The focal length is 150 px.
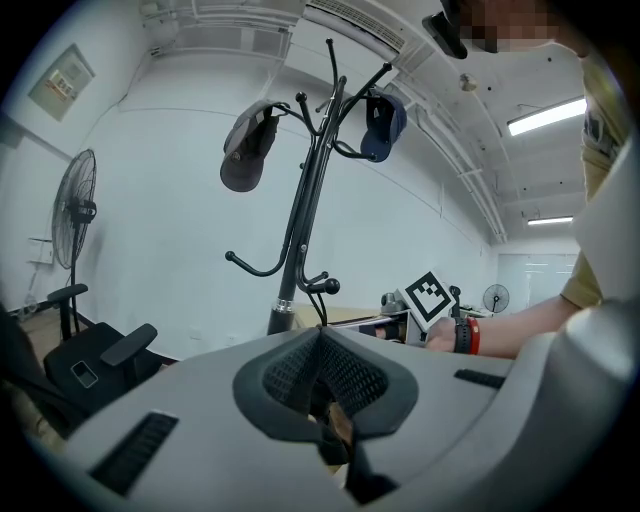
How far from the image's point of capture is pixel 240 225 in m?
1.00

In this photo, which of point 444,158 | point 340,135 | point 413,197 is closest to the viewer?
point 340,135

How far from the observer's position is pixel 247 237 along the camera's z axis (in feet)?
3.33

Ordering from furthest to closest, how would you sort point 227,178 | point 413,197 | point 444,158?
point 444,158 → point 413,197 → point 227,178

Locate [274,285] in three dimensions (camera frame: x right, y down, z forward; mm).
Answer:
(-335, 238, 1085)

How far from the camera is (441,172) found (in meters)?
2.05

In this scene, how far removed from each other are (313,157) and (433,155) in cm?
289.4

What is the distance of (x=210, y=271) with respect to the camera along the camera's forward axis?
3.008ft

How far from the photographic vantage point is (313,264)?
1.21 metres

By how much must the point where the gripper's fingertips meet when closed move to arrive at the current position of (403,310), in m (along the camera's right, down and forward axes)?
(0.101, 0.021, 0.066)

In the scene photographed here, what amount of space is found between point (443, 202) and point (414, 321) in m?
2.84

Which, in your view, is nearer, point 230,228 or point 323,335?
point 323,335

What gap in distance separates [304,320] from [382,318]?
0.78 metres

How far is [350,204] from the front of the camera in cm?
134.4

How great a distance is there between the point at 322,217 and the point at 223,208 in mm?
765

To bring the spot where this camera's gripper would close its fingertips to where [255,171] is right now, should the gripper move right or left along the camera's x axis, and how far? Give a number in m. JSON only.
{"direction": "left", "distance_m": 0.181}

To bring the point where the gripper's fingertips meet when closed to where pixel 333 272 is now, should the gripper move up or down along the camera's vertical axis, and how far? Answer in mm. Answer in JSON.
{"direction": "down", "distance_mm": 109}

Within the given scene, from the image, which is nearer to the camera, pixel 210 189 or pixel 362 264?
pixel 210 189

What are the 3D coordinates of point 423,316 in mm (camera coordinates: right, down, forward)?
(128, 78, 157)

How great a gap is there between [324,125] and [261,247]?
2.961ft

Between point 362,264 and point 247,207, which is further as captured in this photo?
point 362,264

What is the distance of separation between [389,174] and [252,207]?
152.2 centimetres

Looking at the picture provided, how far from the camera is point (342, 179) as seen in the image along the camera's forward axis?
1313mm

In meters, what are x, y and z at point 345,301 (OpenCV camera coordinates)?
(0.235, 0.438, 1.331)

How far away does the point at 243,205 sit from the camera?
1.00 meters

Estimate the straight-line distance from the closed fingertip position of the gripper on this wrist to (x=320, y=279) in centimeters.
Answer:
27.8

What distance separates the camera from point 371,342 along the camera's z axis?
8.2 centimetres
